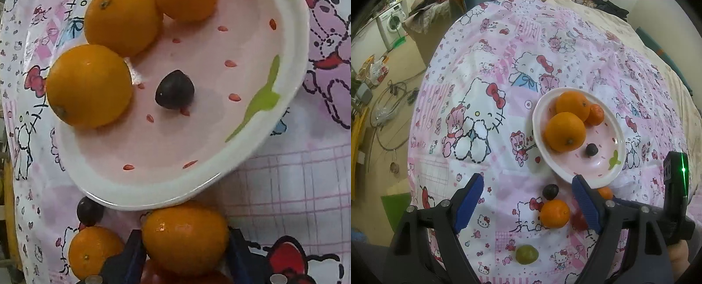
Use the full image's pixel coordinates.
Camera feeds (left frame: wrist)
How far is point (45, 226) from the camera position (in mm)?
197

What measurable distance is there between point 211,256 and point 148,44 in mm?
150

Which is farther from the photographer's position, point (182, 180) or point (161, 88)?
point (161, 88)

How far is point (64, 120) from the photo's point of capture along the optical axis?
152 millimetres

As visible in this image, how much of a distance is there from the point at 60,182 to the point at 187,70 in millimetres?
148

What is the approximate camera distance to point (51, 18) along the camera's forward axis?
0.267m

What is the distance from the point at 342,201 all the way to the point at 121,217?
137mm

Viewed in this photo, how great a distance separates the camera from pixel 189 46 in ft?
0.514

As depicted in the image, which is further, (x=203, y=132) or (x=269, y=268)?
(x=203, y=132)

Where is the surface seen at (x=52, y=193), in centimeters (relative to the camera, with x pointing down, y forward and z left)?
(4.5, 20.1, 11.7)

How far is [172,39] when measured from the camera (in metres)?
0.166

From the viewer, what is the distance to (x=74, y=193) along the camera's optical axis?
0.623 ft

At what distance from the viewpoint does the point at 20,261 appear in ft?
3.412

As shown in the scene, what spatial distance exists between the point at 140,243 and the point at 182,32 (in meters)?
0.143

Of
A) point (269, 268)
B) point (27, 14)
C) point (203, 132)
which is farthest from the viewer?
point (27, 14)

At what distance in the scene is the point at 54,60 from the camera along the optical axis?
0.236m

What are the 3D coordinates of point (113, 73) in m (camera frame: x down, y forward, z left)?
(-0.044, 0.141, 0.039)
